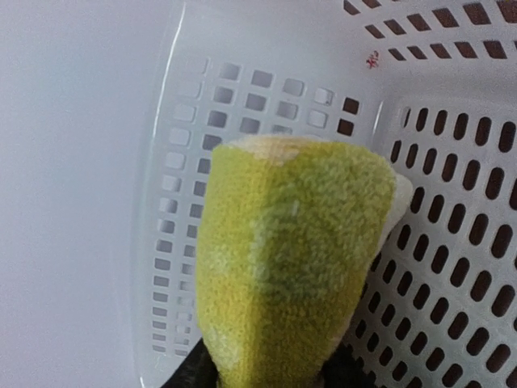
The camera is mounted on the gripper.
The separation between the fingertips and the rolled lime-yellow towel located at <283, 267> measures 5.2 cm.
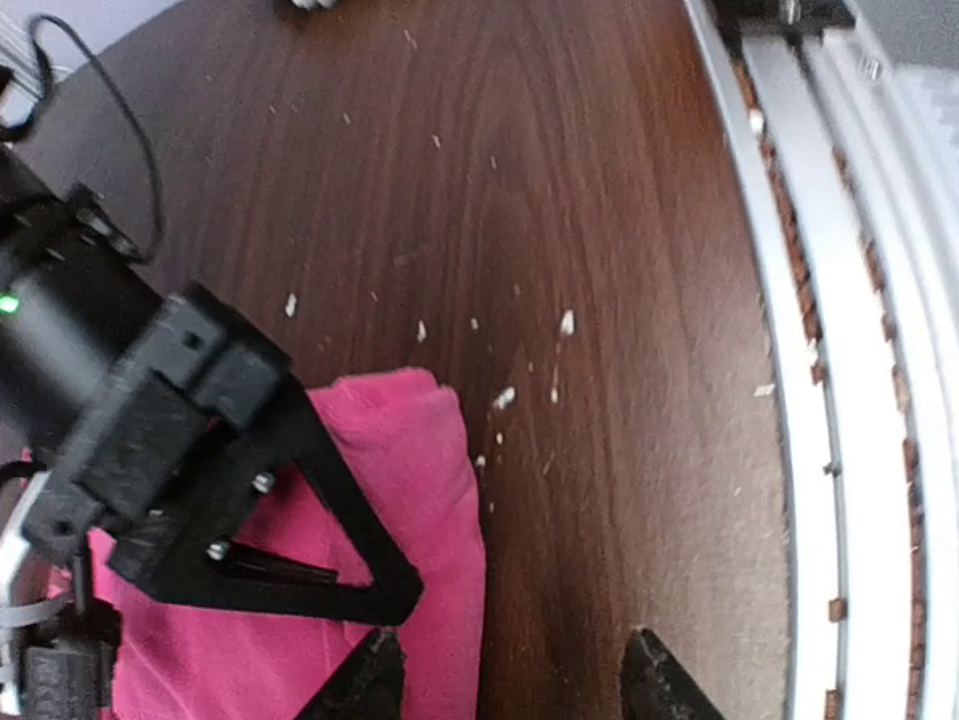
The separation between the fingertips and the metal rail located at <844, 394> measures 13.2 cm.
